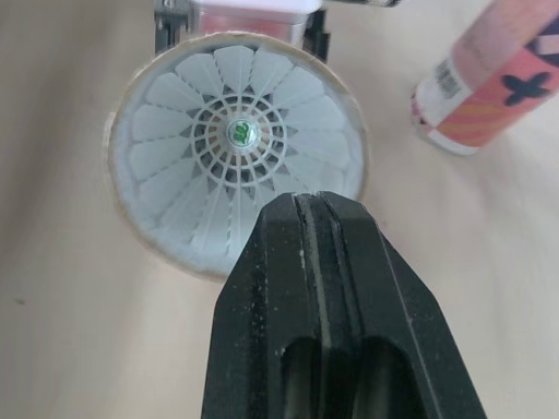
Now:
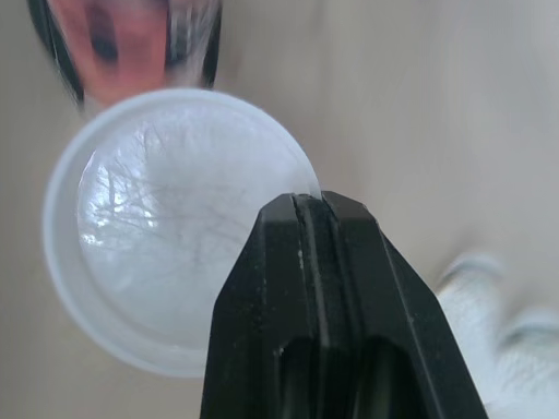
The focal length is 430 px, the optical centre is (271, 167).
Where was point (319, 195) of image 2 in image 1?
on the gripper
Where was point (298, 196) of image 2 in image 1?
on the gripper
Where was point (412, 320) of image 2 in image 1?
on the gripper
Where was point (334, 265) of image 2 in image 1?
on the gripper
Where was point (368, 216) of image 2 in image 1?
on the gripper
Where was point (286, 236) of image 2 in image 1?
on the gripper
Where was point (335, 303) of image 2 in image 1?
on the gripper
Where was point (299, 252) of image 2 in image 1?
on the gripper
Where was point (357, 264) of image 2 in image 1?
on the gripper
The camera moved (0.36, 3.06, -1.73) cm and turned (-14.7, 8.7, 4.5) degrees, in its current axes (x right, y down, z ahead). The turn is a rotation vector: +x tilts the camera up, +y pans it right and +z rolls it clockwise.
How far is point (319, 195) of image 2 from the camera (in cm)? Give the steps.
Same point in image 1: it moves with the camera, so can't triangulate
Depth by eye ~ 9.2 cm
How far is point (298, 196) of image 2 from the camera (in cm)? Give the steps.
Same point in image 1: it moves with the camera, so can't triangulate
Depth by eye ~ 8.5 cm
